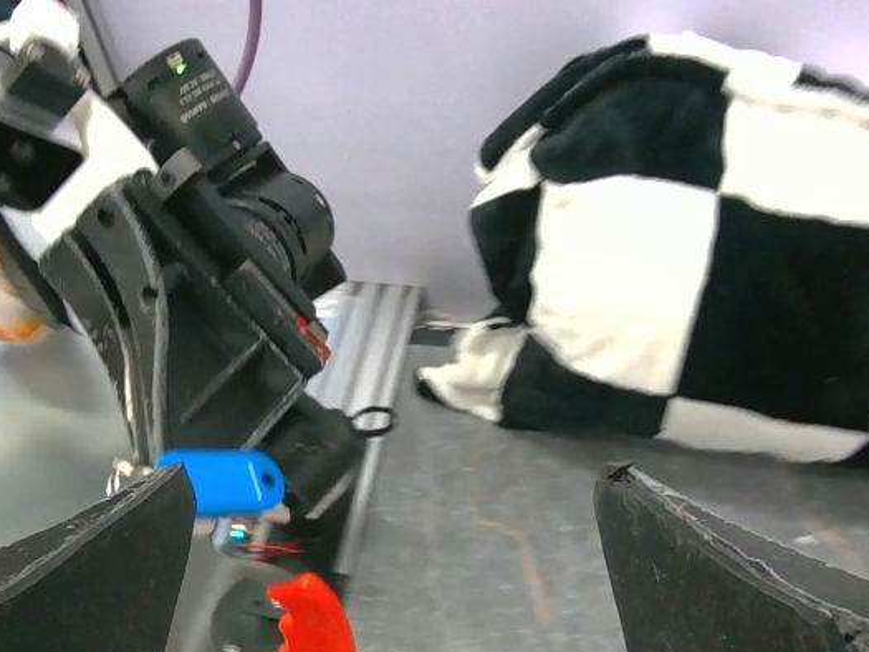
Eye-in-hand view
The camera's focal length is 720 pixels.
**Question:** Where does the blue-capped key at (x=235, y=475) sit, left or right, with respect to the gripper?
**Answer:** left

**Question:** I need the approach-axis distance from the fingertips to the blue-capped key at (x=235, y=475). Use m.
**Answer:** 0.046

